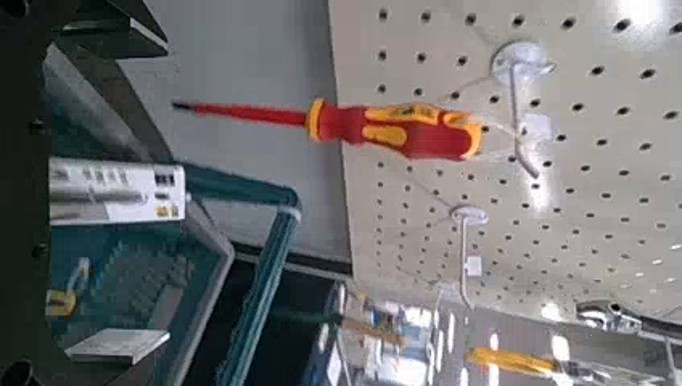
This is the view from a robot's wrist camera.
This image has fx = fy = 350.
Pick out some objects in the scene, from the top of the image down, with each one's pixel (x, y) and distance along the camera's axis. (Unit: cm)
- white metal hook: [517, 61]; 23.6 cm
- red yellow screwdriver: [417, 131]; 19.3 cm
- white metal hook: [467, 216]; 37.2 cm
- white pegboard: [602, 217]; 32.9 cm
- teal plastic crate: [131, 266]; 38.4 cm
- yellow handled tool: [510, 361]; 42.8 cm

